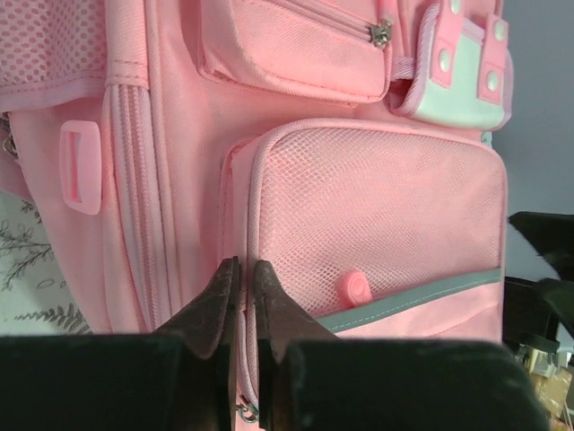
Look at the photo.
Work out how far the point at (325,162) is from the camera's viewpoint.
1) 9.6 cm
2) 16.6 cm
2
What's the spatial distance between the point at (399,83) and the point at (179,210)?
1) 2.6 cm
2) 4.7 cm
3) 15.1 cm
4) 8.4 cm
3
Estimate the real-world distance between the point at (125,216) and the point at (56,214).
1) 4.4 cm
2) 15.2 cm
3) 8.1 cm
1
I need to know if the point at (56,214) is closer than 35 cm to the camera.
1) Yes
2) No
1
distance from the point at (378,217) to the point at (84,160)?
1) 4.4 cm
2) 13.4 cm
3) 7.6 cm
2
